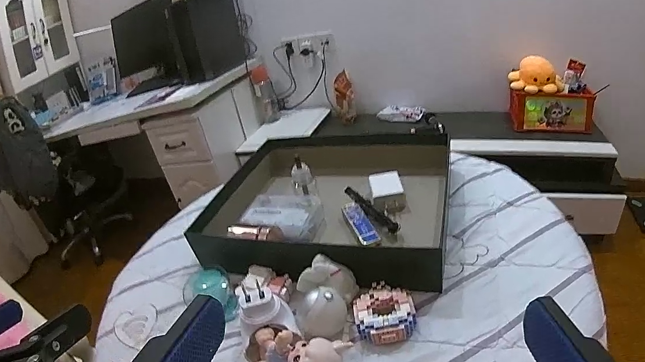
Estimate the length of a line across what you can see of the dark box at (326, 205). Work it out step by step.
True span ≈ 29.2 cm
Edges: (212, 199), (446, 213)
Span in the image = sqrt((446 - 212)^2 + (213 - 199)^2) = 234 px
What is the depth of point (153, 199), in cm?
202.6
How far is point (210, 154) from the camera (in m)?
1.24
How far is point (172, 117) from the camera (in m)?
1.16
